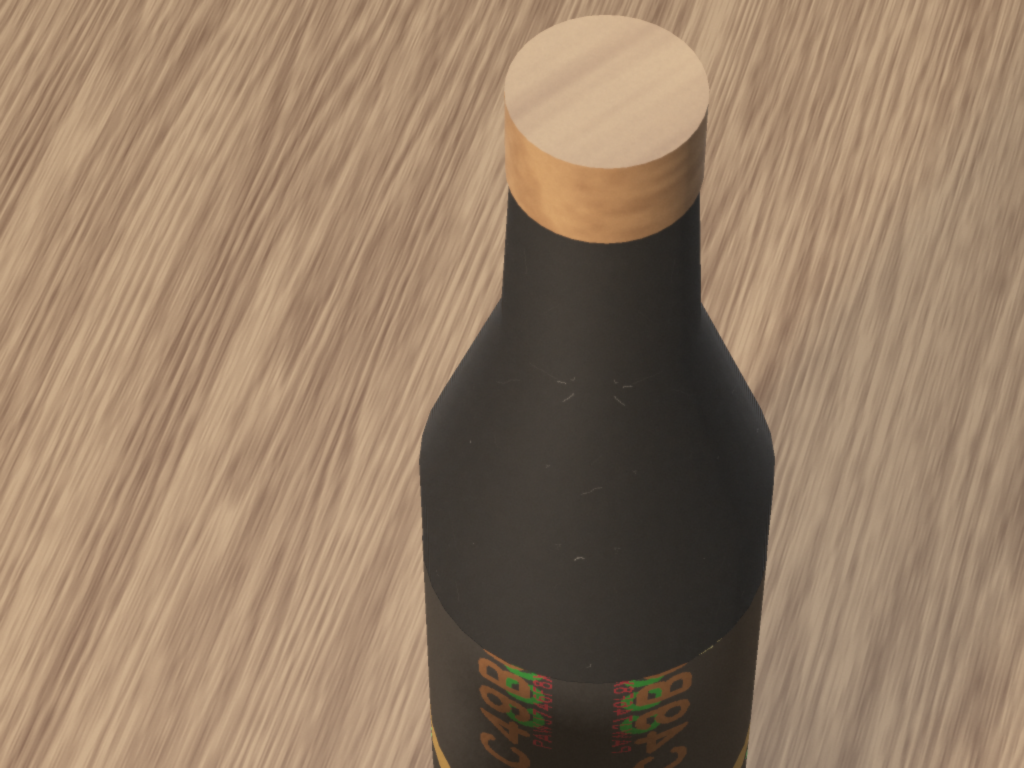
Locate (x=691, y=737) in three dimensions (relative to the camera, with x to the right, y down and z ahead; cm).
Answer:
(3.2, 6.2, 58.9)

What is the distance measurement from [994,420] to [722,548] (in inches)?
8.03

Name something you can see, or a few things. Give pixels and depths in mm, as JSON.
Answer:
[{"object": "bottle", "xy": [597, 441], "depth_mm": 527}]

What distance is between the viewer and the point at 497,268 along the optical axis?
30.11 inches

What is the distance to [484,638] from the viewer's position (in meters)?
0.565

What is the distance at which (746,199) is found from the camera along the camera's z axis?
77.7 cm

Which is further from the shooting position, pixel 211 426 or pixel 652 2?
pixel 652 2

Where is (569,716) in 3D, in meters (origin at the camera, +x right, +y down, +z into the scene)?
(0.010, 0.057, 0.573)

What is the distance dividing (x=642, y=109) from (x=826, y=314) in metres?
0.276

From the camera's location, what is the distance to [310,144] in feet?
2.584

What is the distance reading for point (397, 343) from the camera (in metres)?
0.752

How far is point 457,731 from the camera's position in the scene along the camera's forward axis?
23.67 inches

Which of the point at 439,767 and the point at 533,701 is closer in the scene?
the point at 533,701

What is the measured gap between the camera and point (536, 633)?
555 millimetres

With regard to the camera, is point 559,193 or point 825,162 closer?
point 559,193

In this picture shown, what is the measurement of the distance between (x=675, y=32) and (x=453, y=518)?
0.283m

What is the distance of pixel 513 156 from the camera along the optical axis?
491mm

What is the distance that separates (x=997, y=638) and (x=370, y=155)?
191 mm
